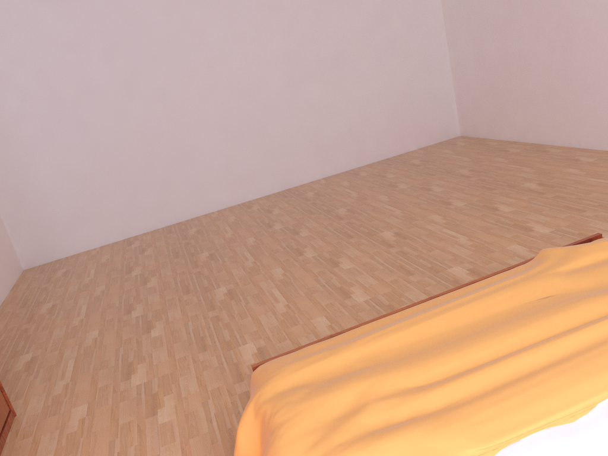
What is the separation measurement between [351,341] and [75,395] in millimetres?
1470

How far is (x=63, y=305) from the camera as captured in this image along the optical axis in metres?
3.61

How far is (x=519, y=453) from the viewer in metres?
1.10

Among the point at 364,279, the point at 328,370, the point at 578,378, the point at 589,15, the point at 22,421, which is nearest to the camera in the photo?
the point at 578,378

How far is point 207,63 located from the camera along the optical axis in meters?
4.87

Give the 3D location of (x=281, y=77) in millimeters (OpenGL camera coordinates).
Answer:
(-216, 1460, -5107)

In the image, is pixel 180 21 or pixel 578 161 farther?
pixel 180 21

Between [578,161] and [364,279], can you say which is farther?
[578,161]

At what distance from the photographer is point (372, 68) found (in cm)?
537

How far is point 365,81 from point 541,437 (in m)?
4.68

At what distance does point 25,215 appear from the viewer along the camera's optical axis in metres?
4.68

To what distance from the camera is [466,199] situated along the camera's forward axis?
3.73 metres

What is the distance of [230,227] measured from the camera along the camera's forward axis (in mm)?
4495

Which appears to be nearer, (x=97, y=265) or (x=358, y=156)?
(x=97, y=265)

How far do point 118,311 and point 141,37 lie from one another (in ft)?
8.58

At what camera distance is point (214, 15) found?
15.7 ft

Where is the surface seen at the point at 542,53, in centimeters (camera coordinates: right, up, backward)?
(198, 144, -436)

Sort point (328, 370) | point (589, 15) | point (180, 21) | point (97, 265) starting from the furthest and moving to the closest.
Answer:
1. point (180, 21)
2. point (97, 265)
3. point (589, 15)
4. point (328, 370)

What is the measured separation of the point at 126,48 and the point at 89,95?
1.74 ft

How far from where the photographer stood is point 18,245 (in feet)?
15.5

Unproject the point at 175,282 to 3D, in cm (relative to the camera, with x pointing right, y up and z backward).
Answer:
(-86, -36, -353)

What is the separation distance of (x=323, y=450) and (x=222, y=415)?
894 millimetres

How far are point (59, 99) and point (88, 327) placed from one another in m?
2.37
